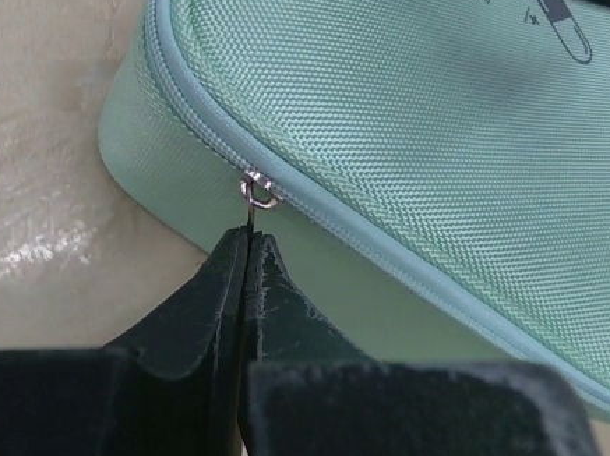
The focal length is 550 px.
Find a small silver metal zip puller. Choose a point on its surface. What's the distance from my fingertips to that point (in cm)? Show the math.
Where the fingertips would meet: pixel (249, 243), depth ≈ 14.8 cm
Small silver metal zip puller: pixel (253, 177), depth ≈ 13.6 cm
Ahead = object depth - fingertip depth = 13.6 - 14.8 = -1.2 cm
Right of the fingertips ≈ 0.2 cm
Down from the fingertips ≈ -1.8 cm
Total distance = sqrt(ahead^2 + right^2 + down^2) = sqrt((-1.2)^2 + 0.2^2 + (-1.8)^2) = 2.2 cm
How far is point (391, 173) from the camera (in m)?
0.146
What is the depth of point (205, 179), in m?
0.159
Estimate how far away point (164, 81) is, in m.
0.134
